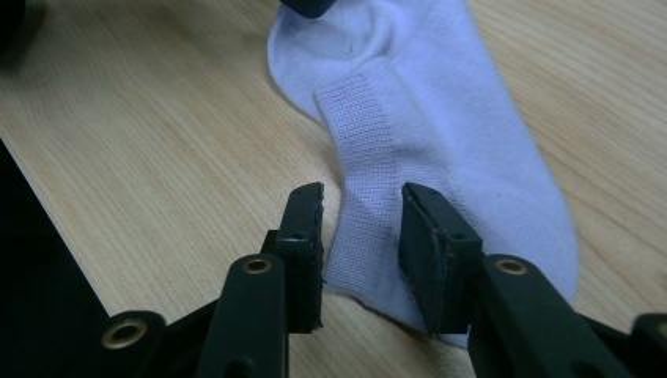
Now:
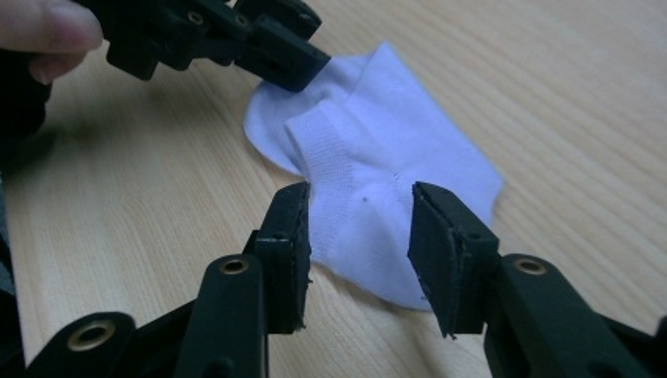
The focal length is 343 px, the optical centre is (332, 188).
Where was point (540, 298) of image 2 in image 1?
on the gripper
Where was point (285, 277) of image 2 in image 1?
on the gripper
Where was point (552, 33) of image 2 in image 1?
out of view
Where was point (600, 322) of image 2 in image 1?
on the gripper
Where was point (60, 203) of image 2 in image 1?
out of view
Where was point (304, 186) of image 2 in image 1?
on the gripper
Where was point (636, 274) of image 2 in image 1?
out of view
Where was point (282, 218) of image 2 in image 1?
on the gripper
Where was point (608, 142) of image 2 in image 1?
out of view
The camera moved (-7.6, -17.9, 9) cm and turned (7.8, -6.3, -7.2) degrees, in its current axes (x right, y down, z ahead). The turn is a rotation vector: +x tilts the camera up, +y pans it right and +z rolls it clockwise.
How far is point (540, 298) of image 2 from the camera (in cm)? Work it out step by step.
Match in image 1: it moves with the camera, so can't triangulate
Estimated depth: about 5.8 cm
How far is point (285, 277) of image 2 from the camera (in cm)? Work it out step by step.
Match in image 1: it moves with the camera, so can't triangulate
Estimated depth: about 7.3 cm
